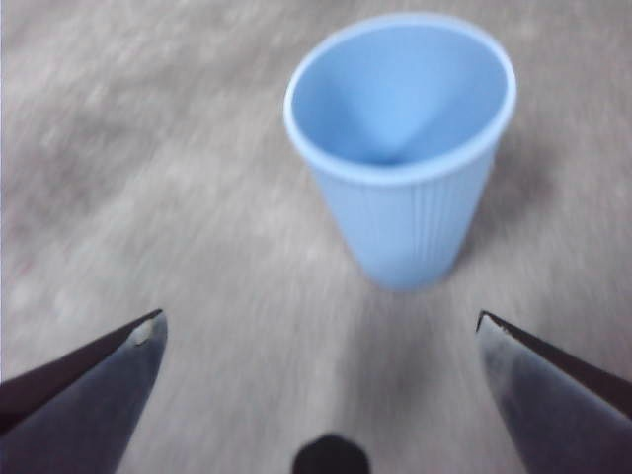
What's the vertical misalignment between the gripper heading and the cup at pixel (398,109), seen in the wrist cam?
A) 5 centimetres down
B) 5 centimetres up
Answer: B
The cup sideways from the fingers: how far?
A) 4 centimetres to the left
B) 4 centimetres to the right
Answer: B
Could you estimate how far the cup is from the camera?
A) 15 centimetres
B) 10 centimetres
C) 21 centimetres
D) 7 centimetres
Answer: C
